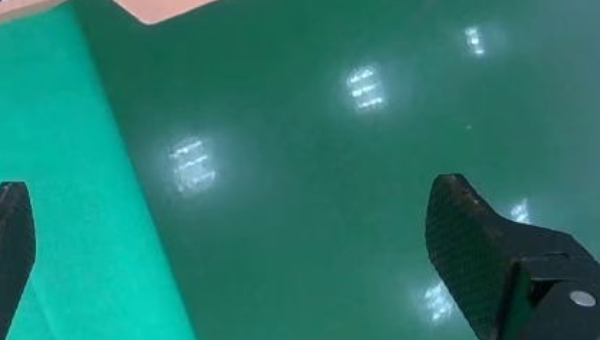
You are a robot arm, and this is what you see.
Camera distance of the point at (353,212)?
[1] 65 centimetres
[2] 41 centimetres
Answer: 1
What's the range from the camera to the point at (318,175)?
[1] 19 centimetres
[2] 34 centimetres
[3] 62 centimetres
Answer: 3
Of the point at (413,16) and the point at (179,205), which sits deeper in the scene?
[1] the point at (413,16)
[2] the point at (179,205)
Answer: 1
Give me the range from the camera to the point at (239,36).
[1] 568 centimetres
[2] 56 centimetres
[3] 262 centimetres
[4] 121 centimetres
Answer: 2
Tell me how far into the scene the point at (160,304) sits, measured from the camera.
[1] 6 centimetres
[2] 12 centimetres
[3] 23 centimetres
[4] 47 centimetres
Answer: 4
I want to know how far the point at (406,326) is from the camera.
[1] 184 centimetres
[2] 300 centimetres
[3] 113 centimetres
[4] 69 centimetres
Answer: 4
From the point at (413,16), how far is the point at (239,36)?
[1] 49 centimetres
[2] 29 centimetres
Answer: 2
